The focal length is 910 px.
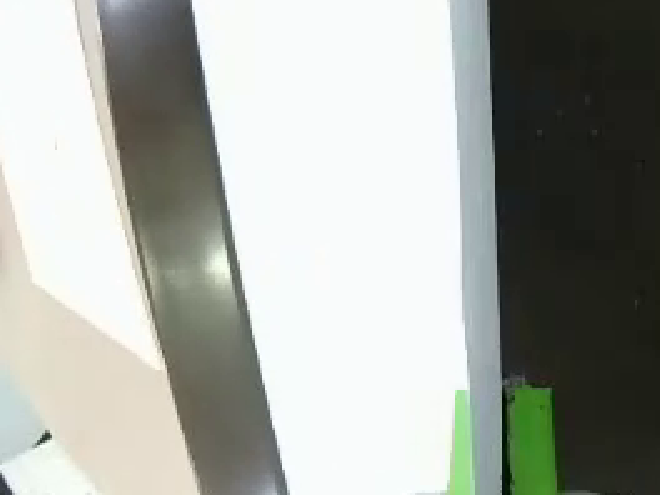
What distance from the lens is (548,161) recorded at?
17.1 cm

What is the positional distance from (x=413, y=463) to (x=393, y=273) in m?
0.06

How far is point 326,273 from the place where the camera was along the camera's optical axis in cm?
25.7

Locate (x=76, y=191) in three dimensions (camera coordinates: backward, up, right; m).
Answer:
(-0.451, 0.027, -0.131)

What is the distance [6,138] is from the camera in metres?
0.55

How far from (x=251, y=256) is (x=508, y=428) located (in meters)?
0.17

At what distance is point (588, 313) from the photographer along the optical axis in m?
0.18

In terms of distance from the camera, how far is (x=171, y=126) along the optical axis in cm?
28.5

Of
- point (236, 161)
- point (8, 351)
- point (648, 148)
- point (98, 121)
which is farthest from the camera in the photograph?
point (8, 351)

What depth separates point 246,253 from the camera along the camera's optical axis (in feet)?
0.97

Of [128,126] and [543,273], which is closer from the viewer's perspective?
[543,273]

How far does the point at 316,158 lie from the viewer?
0.24 metres

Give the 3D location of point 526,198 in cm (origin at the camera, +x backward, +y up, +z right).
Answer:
(-17.9, 1.0, 4.0)

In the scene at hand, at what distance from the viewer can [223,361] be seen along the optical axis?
0.32 metres

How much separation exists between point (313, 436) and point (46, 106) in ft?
0.82

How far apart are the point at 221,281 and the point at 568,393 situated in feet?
0.49

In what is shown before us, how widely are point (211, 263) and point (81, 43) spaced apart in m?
0.14

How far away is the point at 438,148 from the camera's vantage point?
19.8 cm

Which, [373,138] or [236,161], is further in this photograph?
[236,161]

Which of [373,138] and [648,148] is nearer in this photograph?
[648,148]

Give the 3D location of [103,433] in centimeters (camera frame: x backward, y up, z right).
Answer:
(-59.8, -12.7, -15.7)

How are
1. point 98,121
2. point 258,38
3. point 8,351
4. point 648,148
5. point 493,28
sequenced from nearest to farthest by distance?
point 648,148 → point 493,28 → point 258,38 → point 98,121 → point 8,351

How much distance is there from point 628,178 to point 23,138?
0.43 m
